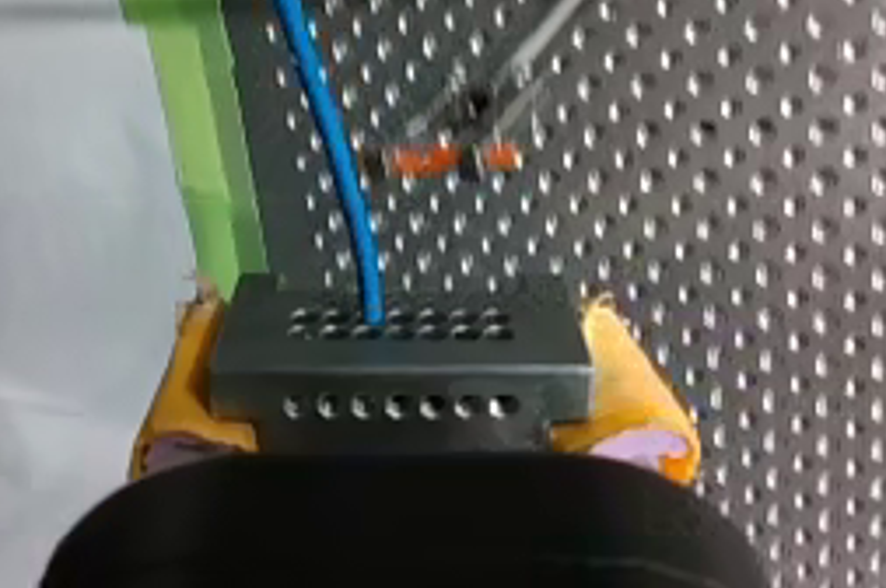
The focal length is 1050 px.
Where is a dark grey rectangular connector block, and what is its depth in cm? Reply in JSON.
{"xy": [453, 379], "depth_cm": 10.9}
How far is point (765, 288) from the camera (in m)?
0.408
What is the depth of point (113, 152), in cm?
50.8
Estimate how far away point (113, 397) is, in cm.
59.8
